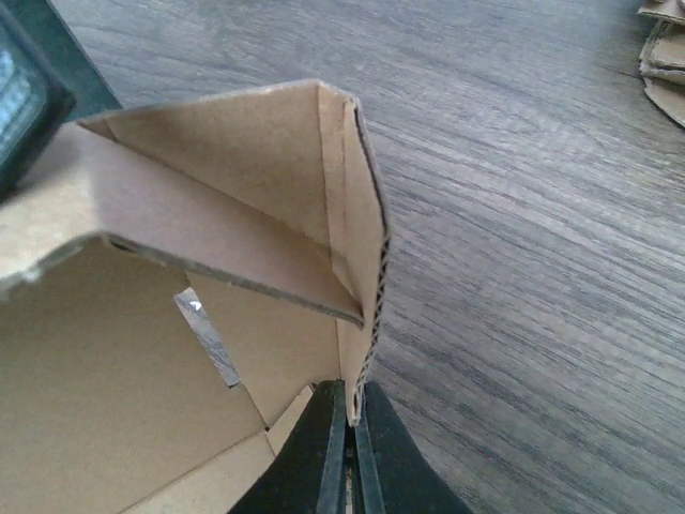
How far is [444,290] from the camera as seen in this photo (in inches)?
7.08

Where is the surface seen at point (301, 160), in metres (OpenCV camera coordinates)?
(-0.007, -0.016, 0.070)

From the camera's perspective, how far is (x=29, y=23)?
7.1 cm

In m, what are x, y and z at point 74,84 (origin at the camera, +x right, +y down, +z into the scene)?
(-0.048, -0.031, 0.074)

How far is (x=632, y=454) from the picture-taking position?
0.14 metres

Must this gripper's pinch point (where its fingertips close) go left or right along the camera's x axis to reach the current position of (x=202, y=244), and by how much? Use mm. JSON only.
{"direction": "left", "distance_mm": 19}

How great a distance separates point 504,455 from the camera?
0.15 m

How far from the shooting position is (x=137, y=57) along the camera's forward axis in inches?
11.50

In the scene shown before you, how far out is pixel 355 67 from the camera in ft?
0.86

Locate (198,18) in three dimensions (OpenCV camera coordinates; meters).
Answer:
(-0.107, -0.179, 0.311)

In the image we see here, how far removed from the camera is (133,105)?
10.39 inches

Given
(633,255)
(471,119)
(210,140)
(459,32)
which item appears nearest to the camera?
(210,140)

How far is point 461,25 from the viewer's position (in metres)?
0.28

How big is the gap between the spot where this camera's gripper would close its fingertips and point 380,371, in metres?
0.07

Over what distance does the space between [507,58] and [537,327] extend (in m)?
0.18

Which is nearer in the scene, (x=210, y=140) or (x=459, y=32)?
(x=210, y=140)

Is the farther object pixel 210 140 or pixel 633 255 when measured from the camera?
pixel 633 255

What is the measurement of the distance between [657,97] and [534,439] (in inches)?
7.61

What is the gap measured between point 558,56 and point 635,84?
0.151 feet

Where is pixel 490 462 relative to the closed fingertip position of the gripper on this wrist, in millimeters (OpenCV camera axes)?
(51, 37, 50)

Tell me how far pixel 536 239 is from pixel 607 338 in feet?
0.17

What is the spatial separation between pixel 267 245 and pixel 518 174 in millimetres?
179

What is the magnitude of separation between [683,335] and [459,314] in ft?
0.28

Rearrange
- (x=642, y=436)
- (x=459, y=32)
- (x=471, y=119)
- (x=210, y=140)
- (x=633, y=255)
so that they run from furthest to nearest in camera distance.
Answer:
(x=459, y=32) > (x=471, y=119) > (x=633, y=255) > (x=642, y=436) > (x=210, y=140)

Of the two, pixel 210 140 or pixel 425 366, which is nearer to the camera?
pixel 210 140

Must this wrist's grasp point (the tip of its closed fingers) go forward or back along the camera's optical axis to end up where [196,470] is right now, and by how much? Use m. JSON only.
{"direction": "forward", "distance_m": 0.047}

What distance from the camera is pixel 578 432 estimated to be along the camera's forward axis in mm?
147
